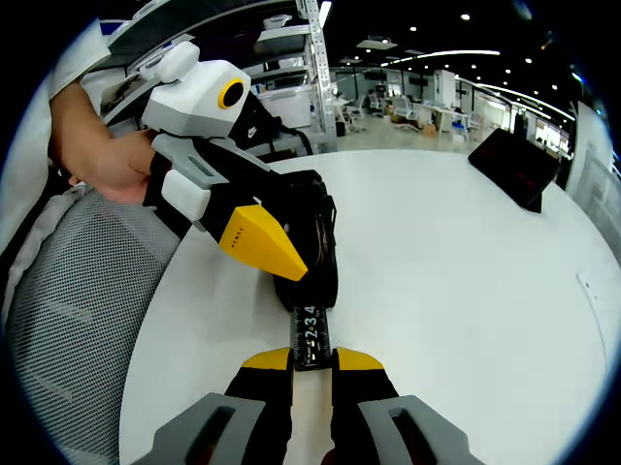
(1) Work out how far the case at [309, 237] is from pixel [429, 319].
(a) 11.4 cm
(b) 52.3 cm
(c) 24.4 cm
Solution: (a) 11.4 cm
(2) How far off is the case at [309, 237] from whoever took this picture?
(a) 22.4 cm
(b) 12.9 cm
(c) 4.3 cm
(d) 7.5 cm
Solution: (b) 12.9 cm
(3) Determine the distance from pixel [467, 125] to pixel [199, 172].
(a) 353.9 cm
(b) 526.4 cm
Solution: (b) 526.4 cm
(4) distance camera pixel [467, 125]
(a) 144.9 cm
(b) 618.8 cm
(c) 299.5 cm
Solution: (c) 299.5 cm
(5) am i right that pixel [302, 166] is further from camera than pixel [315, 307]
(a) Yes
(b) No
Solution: (a) Yes
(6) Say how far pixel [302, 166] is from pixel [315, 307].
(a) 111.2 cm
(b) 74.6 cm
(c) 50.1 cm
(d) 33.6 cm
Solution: (d) 33.6 cm
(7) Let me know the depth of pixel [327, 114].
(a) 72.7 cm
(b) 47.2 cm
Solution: (a) 72.7 cm
